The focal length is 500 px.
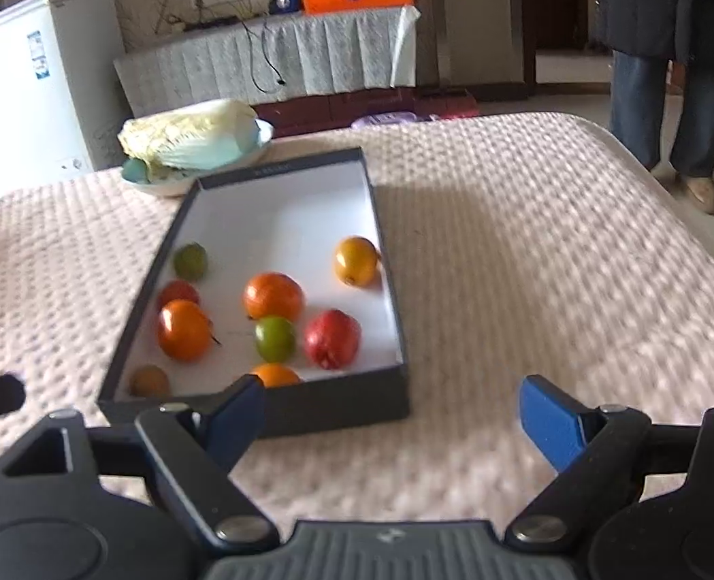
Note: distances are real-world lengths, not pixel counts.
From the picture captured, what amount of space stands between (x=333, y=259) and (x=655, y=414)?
23.9cm

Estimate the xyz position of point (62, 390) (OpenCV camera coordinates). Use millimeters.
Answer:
(-218, 76, 322)

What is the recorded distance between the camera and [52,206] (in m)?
0.620

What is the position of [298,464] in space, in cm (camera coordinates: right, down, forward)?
(-3.1, 9.1, 25.1)

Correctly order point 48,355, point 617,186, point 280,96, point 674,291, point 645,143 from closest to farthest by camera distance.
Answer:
1. point 674,291
2. point 48,355
3. point 617,186
4. point 645,143
5. point 280,96

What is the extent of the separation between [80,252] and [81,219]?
9.3 centimetres

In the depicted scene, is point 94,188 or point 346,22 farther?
point 346,22

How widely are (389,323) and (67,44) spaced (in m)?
1.937

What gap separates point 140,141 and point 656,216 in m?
0.596

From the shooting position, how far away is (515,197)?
17.55 inches

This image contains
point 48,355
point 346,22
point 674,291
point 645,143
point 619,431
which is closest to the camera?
point 619,431

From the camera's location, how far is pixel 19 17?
140.2 cm

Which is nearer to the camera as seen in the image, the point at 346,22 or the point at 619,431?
the point at 619,431

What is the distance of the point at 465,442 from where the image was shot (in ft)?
0.800

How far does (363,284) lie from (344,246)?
30 mm

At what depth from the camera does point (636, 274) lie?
1.075 feet

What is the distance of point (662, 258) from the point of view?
0.336m

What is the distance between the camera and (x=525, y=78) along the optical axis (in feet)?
6.826

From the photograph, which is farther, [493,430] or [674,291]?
[674,291]

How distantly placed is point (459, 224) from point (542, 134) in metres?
0.239

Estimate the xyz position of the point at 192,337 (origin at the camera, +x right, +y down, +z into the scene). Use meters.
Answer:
(-0.107, 0.031, 0.317)

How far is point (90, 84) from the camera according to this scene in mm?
1748

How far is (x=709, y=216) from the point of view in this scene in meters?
1.237
